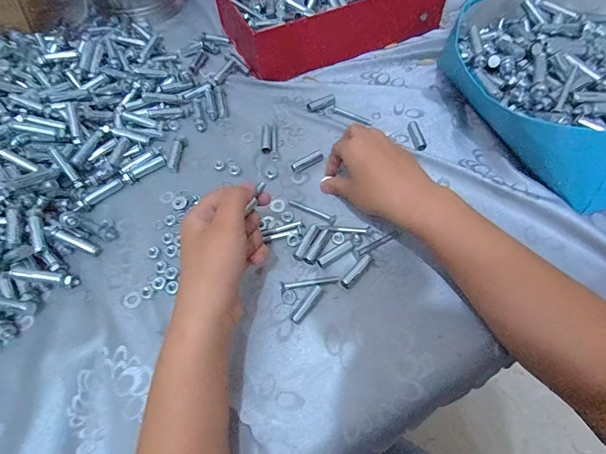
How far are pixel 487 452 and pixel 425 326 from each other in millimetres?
838

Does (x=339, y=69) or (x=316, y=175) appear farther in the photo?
(x=339, y=69)

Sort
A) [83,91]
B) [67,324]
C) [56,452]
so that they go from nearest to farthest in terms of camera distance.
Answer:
[56,452]
[67,324]
[83,91]

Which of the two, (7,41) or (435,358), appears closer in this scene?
(435,358)

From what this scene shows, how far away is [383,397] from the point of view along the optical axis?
0.914ft

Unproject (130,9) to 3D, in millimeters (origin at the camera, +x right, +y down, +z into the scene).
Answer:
(-278, -350, 554)

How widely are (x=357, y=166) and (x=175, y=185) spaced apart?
21.4 cm

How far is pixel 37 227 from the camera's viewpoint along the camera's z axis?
1.125 feet

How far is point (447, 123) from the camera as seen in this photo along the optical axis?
427mm

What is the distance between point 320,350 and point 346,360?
2.4cm

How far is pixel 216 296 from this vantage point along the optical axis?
0.228 metres

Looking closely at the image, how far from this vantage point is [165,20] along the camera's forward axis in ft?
1.918

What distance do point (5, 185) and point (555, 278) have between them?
1.668 ft

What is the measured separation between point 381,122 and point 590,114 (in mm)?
208

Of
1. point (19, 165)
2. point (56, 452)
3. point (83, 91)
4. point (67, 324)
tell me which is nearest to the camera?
point (56, 452)

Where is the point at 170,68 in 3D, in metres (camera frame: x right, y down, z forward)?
(-0.190, -0.227, 0.492)

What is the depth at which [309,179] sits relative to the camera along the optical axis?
0.395 metres

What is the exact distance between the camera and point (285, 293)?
322 millimetres

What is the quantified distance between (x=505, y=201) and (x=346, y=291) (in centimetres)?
19.4

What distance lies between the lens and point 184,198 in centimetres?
38.3

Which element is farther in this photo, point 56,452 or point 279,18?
point 279,18

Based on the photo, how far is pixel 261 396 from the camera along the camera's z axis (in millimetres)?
281

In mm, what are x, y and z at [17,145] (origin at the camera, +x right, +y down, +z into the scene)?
(-325, -93, 391)
